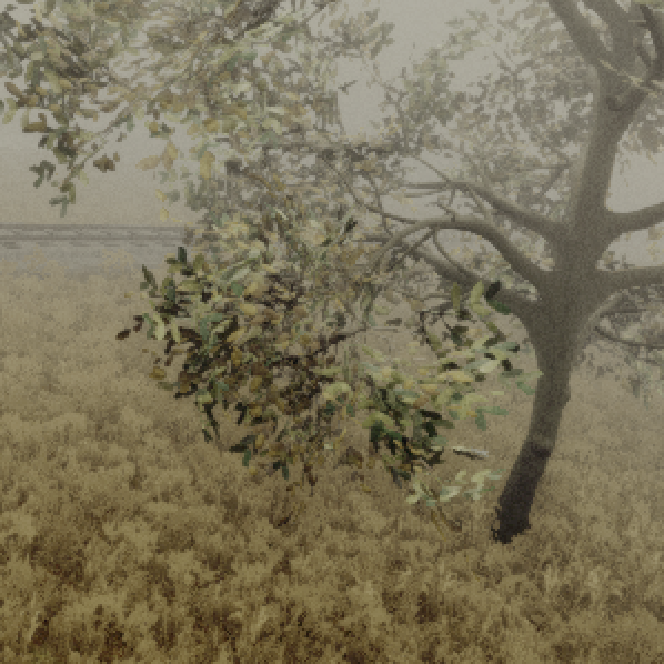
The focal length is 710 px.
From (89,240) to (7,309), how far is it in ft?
24.0

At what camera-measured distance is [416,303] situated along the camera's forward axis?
994cm

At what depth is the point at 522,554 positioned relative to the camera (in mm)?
10168

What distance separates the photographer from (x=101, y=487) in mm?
8771

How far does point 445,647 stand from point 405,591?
0.99 meters

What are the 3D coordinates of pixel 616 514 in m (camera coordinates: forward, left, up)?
(10.74, -3.85, -2.42)

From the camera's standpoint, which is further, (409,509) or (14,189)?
(14,189)

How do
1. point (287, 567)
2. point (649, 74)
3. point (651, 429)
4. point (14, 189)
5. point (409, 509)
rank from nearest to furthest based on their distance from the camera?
1. point (649, 74)
2. point (287, 567)
3. point (409, 509)
4. point (651, 429)
5. point (14, 189)

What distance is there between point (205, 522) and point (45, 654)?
2.43 meters

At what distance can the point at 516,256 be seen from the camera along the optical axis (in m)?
9.31

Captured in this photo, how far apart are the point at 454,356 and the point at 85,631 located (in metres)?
4.32

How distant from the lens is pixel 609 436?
1424cm

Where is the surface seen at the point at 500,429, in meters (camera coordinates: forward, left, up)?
(13.51, -2.95, -1.65)

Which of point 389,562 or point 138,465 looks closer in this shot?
point 389,562

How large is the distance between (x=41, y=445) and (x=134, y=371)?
331 cm

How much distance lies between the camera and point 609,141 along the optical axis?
30.2 ft

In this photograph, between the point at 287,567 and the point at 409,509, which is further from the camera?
the point at 409,509

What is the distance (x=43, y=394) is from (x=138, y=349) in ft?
9.47

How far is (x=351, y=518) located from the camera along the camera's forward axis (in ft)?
32.4

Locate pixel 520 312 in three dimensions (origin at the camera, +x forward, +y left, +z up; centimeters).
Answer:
(996, -249, 34)

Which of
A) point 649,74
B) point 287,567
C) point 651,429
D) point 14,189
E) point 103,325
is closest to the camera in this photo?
point 649,74

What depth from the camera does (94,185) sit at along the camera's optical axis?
1365 inches
